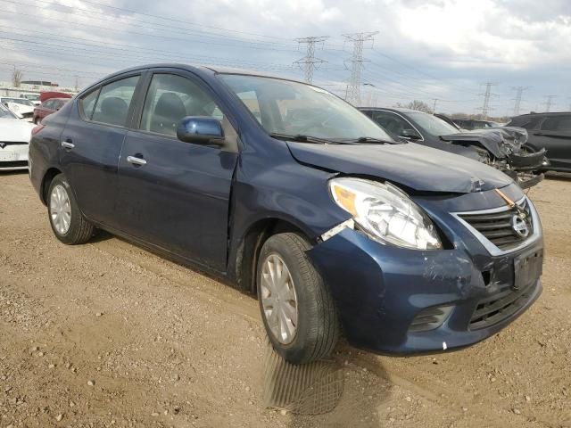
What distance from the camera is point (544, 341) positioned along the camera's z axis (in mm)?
3061

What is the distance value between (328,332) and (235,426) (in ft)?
2.08

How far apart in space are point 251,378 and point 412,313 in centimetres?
94

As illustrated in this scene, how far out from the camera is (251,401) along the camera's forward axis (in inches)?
93.2

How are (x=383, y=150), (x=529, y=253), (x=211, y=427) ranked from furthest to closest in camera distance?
(x=383, y=150) → (x=529, y=253) → (x=211, y=427)

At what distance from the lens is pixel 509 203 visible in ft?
8.68

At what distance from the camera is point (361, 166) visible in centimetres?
254

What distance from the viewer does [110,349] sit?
9.09 feet

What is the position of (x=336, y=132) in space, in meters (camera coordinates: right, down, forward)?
(0.36, -0.57, 3.36)

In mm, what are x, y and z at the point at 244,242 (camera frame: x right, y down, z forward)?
(-246, 172, 2857)

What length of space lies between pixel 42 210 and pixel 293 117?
4103 millimetres

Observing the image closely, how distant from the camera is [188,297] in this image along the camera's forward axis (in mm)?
3508

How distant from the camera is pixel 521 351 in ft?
9.59

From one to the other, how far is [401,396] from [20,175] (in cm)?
846

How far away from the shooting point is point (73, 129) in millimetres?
4277

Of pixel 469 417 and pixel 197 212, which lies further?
pixel 197 212

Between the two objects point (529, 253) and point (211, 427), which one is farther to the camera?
point (529, 253)

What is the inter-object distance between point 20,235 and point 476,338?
437cm

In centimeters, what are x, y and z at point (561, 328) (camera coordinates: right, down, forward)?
(186, 77, 324)

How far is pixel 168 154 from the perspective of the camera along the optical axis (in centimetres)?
328

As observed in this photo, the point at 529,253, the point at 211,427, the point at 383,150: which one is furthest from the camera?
the point at 383,150

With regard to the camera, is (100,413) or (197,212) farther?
(197,212)

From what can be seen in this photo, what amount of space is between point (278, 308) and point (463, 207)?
111cm
